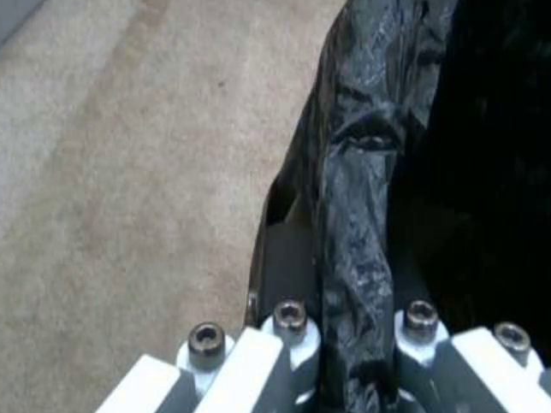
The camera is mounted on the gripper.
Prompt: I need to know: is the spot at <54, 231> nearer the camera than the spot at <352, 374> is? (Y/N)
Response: N

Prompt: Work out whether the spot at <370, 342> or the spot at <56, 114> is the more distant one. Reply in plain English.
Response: The spot at <56, 114>, I'd say.

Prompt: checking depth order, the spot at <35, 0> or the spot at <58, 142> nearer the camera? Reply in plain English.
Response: I'd say the spot at <58, 142>.

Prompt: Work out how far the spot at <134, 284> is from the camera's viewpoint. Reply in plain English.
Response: Roughly 46.2 centimetres.

